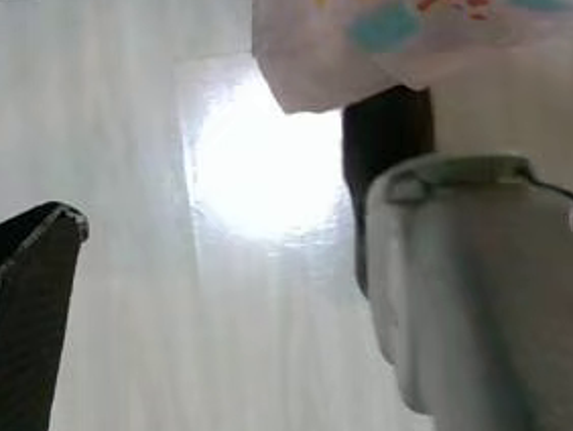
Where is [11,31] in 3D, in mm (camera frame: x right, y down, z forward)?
(-218, -146, 644)

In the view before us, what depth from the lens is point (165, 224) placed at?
2.220 ft

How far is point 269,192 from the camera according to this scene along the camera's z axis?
66.2 cm

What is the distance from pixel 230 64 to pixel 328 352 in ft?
0.81

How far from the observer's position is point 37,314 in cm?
9.5

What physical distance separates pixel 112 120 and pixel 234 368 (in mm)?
229

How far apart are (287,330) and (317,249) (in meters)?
0.07

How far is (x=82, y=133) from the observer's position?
2.174 feet

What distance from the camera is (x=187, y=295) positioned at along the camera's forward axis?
0.69 meters

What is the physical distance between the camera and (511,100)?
628 millimetres

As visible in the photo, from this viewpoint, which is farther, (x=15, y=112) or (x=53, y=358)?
(x=15, y=112)

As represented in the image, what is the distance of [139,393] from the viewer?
0.72 metres

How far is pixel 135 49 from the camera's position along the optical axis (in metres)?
0.64

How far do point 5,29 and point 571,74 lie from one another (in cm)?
44.1

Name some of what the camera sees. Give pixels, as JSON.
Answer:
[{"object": "chair leg", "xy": [511, 393]}]

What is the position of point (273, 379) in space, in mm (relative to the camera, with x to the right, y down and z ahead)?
(-11, 135, 702)
